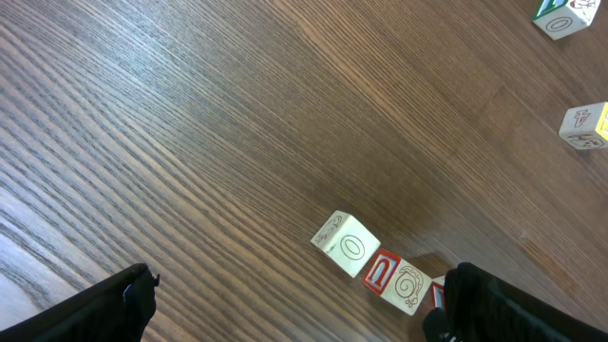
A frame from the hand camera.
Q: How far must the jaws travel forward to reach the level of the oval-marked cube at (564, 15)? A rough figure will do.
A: 22 cm.
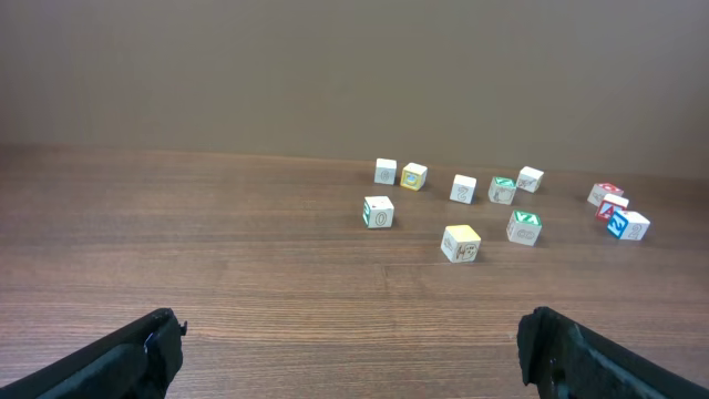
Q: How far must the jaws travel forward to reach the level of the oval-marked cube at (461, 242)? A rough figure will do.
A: 26 cm.
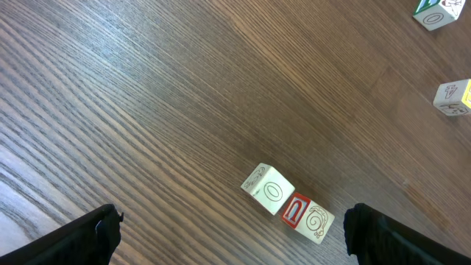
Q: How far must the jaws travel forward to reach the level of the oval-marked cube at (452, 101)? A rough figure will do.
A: 19 cm.
